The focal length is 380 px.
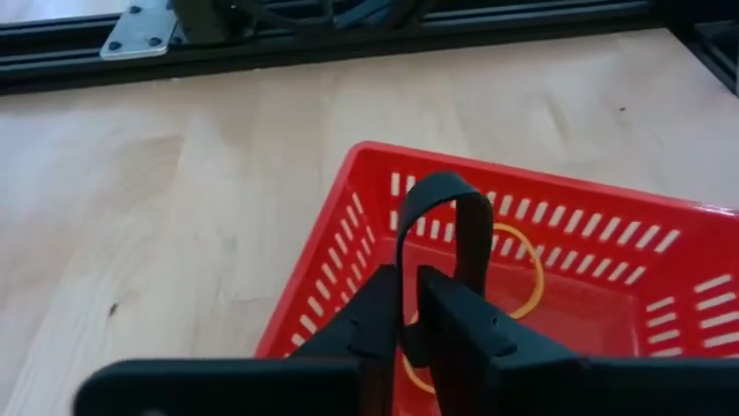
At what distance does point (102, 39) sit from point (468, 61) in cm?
30.0

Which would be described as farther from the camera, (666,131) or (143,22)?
(143,22)

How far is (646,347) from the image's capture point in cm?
15.4

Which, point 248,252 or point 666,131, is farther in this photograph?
point 666,131

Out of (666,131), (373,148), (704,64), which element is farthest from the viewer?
(704,64)

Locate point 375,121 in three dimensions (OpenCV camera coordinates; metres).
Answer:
(0.002, -0.060, 0.248)

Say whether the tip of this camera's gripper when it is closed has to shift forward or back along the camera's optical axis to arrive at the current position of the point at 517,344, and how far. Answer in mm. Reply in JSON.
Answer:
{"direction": "back", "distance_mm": 48}

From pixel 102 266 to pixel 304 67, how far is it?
190 mm

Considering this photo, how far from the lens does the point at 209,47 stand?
0.28 m

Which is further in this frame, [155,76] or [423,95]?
[155,76]

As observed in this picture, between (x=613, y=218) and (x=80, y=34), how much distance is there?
0.41m

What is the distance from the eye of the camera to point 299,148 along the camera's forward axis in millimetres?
239

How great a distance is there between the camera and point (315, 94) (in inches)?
10.57

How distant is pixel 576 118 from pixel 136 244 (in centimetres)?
27.5

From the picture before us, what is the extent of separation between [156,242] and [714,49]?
0.39m

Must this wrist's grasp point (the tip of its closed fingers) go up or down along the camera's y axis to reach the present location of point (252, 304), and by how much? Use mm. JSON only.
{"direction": "down", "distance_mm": 26}

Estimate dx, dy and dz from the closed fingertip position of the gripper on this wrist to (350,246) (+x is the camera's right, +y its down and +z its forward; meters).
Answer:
(-0.020, -0.004, 0.052)

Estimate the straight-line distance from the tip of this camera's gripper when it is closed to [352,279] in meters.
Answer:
0.06

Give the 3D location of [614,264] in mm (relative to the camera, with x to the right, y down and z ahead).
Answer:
(105, 23, 161)

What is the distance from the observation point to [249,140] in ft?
0.81

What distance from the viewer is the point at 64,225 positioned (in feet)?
0.71

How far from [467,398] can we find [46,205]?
271 mm

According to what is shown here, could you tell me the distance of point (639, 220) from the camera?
0.14 metres

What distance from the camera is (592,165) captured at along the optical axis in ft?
0.71

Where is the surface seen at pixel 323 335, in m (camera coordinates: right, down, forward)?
(-0.008, 0.022, 0.065)

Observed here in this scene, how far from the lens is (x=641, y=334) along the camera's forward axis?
6.20 inches

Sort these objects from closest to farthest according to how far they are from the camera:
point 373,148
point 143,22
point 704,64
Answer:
point 373,148 → point 704,64 → point 143,22
